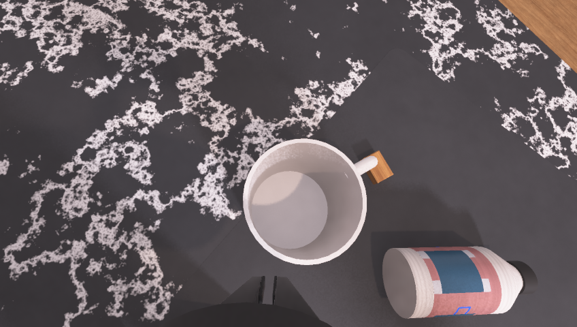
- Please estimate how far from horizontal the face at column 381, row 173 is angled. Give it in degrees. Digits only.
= 0
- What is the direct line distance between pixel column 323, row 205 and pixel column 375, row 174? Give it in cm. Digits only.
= 7
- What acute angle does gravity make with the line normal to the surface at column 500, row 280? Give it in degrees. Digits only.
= 8
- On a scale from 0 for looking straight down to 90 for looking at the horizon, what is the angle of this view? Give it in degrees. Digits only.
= 16
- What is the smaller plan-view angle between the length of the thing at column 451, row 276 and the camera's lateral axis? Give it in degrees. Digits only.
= 1
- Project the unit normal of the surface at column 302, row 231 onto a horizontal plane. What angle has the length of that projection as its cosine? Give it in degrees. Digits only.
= 90
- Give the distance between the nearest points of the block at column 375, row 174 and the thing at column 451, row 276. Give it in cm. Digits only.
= 7
